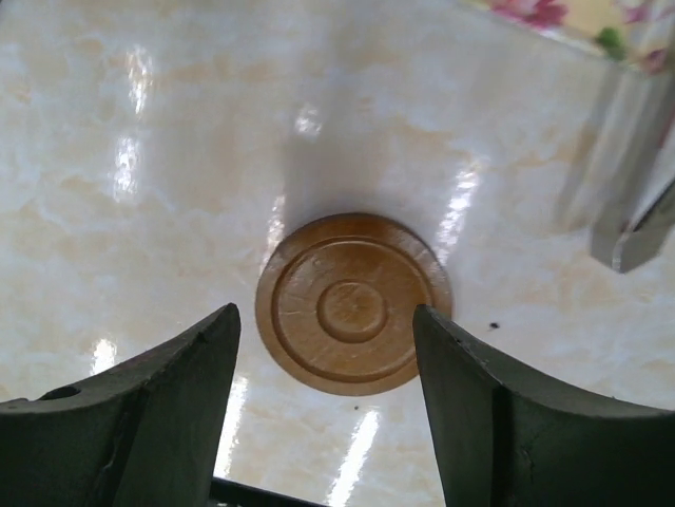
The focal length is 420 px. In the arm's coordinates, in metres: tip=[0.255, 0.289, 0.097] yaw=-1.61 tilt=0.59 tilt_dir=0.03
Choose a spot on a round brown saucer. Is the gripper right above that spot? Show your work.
Round brown saucer: at (343, 284)
Where the gripper would land: (335, 255)
Offset right in the image ≈ 0.005 m
Offset up in the image ≈ -0.018 m
Image right, in the arm's axes = (cos(yaw), sin(yaw)) = (cos(-1.61), sin(-1.61)) = (-0.039, -0.999)
Image up, in the arm's axes = (-sin(yaw), cos(yaw)) = (0.999, -0.039)
Move = offset right × image right + offset up × image up = 0.005 × (-0.039, -0.999) + (-0.018) × (0.999, -0.039) = (-0.018, -0.004) m
Target = tip + move = (0.255, 0.289) + (-0.018, -0.004) = (0.237, 0.285) m
Distance to move = √((-0.018)² + (-0.004)²) = 0.018 m
Lined up (within 0.02 m)? 0.018 < 0.02, so yes
